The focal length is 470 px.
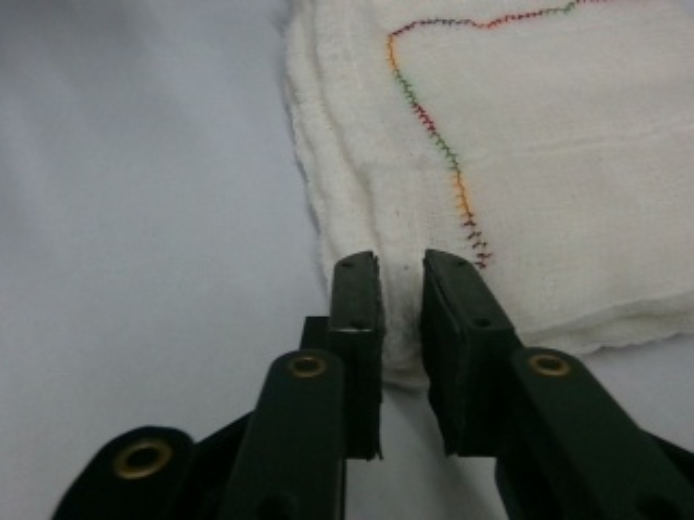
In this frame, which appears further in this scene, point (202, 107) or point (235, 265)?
point (202, 107)

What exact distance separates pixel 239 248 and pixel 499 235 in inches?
2.71

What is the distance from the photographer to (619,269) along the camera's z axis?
0.10 metres

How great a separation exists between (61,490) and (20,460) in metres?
0.01

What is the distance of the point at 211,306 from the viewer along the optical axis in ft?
0.40

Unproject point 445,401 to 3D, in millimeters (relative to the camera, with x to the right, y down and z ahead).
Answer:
(17, 24, 78)

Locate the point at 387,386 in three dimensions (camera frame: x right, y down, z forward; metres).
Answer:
(0.008, 0.026, 0.097)

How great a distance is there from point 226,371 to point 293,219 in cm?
4.6

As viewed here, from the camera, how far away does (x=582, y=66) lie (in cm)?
14.0

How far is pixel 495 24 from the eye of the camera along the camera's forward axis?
0.15m

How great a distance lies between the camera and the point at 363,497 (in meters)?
0.10

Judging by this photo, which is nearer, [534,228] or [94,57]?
[534,228]

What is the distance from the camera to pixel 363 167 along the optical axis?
0.12 meters

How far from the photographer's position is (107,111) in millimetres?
158

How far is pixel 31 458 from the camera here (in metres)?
0.10

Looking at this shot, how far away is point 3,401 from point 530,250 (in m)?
0.13

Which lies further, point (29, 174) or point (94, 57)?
point (94, 57)

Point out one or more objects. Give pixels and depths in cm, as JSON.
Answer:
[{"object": "cloth", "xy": [603, 141], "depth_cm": 12.3}]
